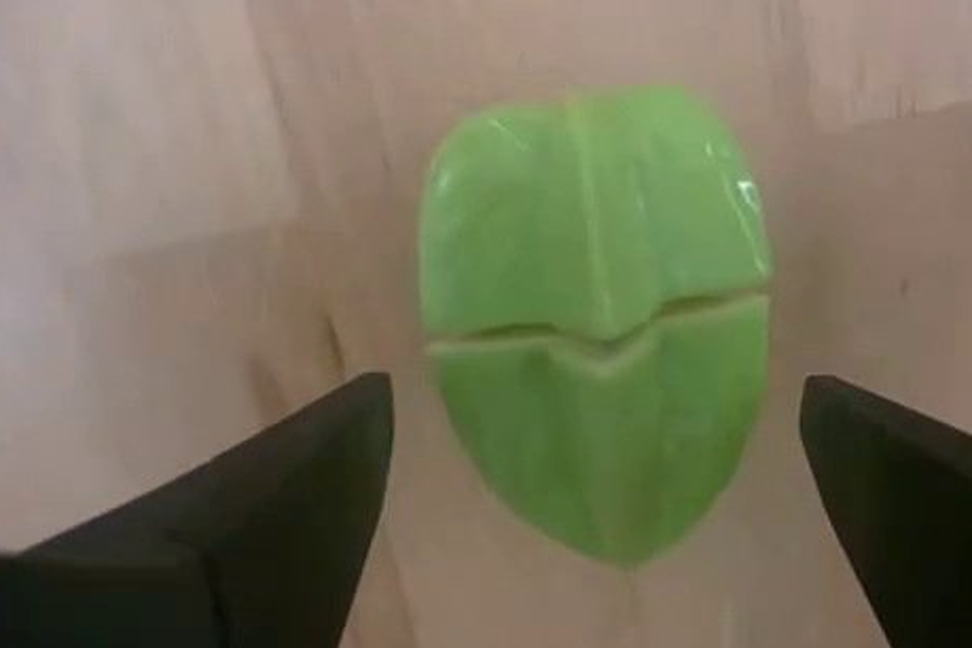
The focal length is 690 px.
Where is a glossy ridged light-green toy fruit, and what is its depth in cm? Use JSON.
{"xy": [598, 255], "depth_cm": 9.2}
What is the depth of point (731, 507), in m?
0.134
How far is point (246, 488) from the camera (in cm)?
6.6
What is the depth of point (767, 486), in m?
0.133
